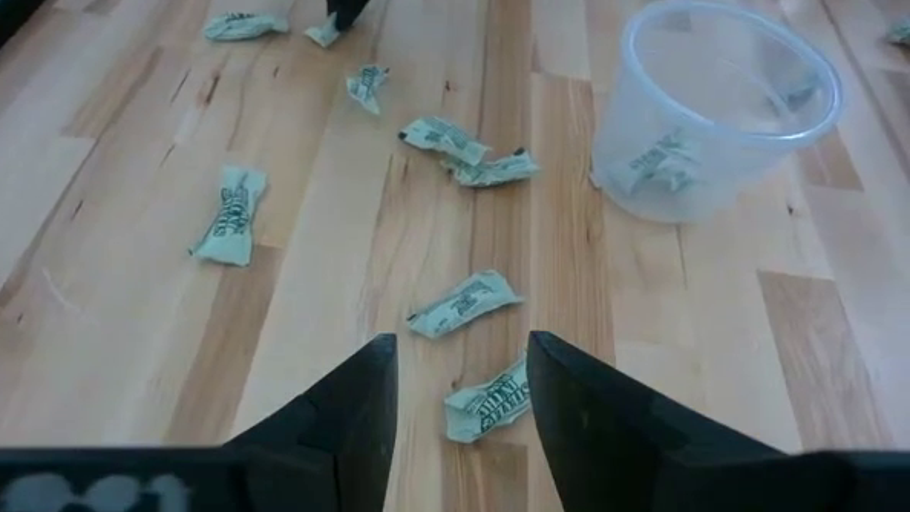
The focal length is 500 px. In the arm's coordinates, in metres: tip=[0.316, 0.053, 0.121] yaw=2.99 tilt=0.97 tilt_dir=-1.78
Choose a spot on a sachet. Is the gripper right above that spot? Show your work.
Sachet: at (489, 402)
Going straight down, the gripper lands at: (426, 481)
Offset right in the picture ~ 0.027 m
Offset up in the picture ~ 0.031 m
Picture right, in the arm's axes = (cos(yaw), sin(yaw)) = (cos(2.99), sin(2.99)) = (-0.989, 0.151)
Picture up, in the arm's axes = (-sin(yaw), cos(yaw)) = (-0.151, -0.989)
Move = offset right * picture right + offset up * picture up = 0.027 * (-0.989, 0.151) + 0.031 * (-0.151, -0.989) = (-0.031, -0.027) m
Target = tip + move = (0.316, 0.053) + (-0.031, -0.027) = (0.285, 0.026) m
Length of the move = sqrt((-0.031)**2 + (-0.027)**2) = 0.041 m
Lined up (within 0.02 m)? 0.041 >= 0.02, so no
